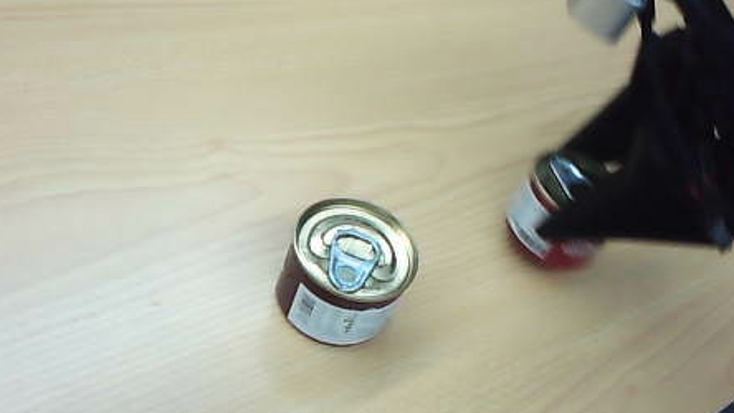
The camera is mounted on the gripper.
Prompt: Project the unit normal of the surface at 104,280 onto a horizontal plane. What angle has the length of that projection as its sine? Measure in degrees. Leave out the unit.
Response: 0

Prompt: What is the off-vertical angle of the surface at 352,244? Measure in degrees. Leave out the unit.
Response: 87

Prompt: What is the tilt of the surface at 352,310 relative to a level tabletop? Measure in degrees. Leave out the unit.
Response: 88

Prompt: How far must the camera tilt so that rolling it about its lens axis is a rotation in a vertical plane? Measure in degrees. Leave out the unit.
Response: 43

